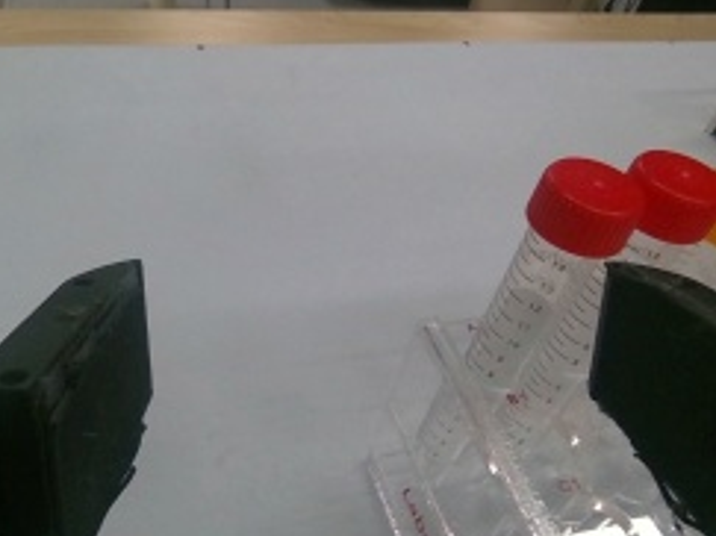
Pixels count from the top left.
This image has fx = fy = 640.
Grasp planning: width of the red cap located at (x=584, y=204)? The red cap located at (x=584, y=204): about 2.0 centimetres.
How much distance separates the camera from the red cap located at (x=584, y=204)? 12.3 centimetres.
